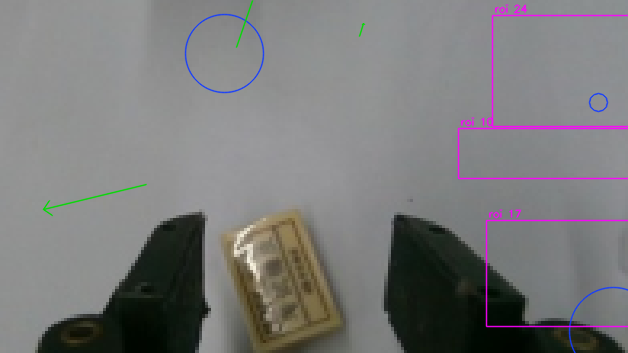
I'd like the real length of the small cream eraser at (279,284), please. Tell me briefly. About 3.3cm.
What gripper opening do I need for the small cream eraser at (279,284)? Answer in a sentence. It measures about 2.3cm.
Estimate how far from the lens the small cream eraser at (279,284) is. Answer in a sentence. The small cream eraser at (279,284) sits about 11.9cm away.
